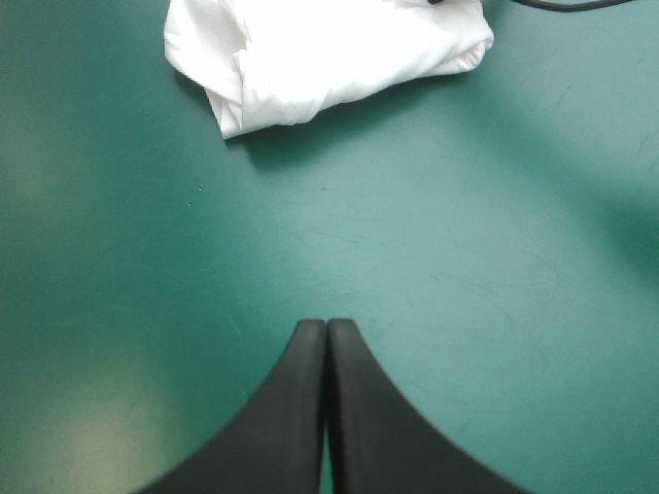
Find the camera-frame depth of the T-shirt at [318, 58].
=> 35.2 cm
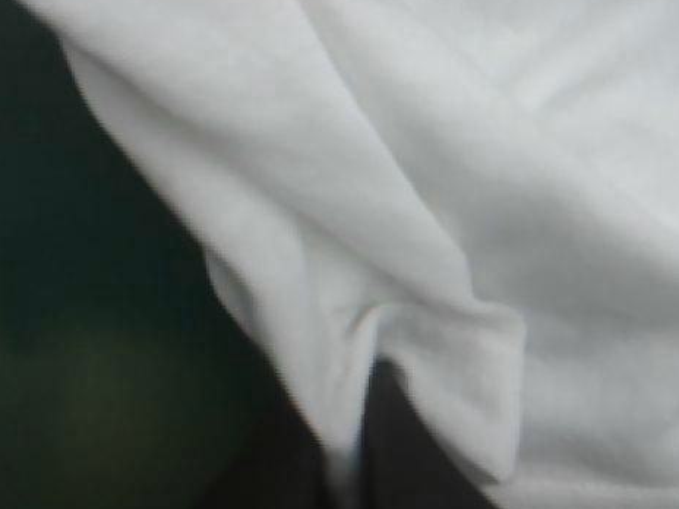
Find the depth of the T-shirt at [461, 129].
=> 10.6 cm
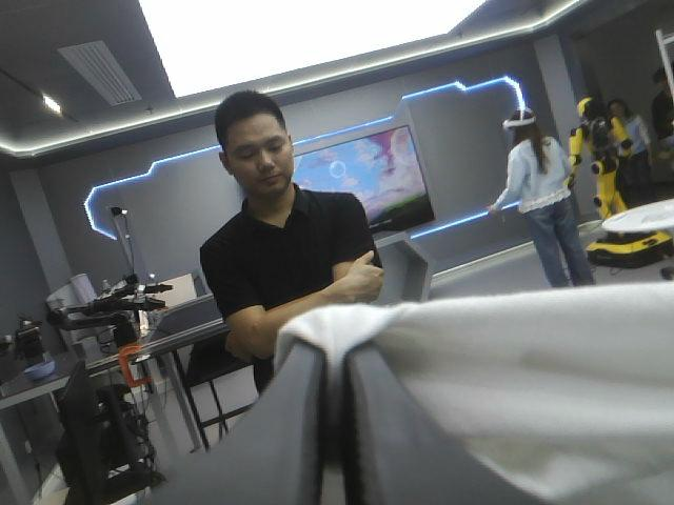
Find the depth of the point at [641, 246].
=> 393.2 cm
